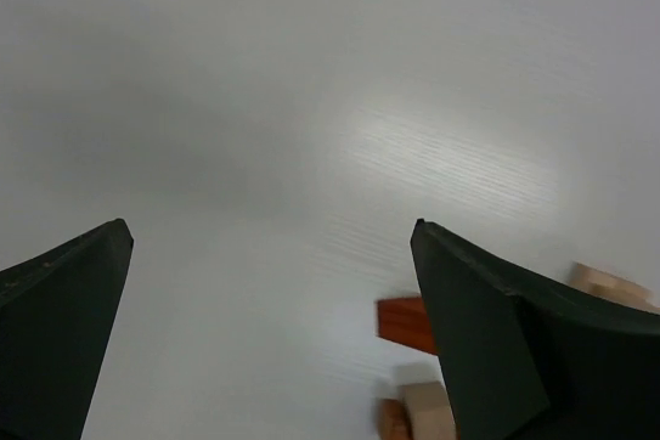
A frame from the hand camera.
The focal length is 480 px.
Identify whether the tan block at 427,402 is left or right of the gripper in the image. right
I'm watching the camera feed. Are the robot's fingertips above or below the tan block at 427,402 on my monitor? above
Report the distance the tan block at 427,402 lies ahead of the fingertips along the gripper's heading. 1.0cm
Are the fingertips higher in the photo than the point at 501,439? yes
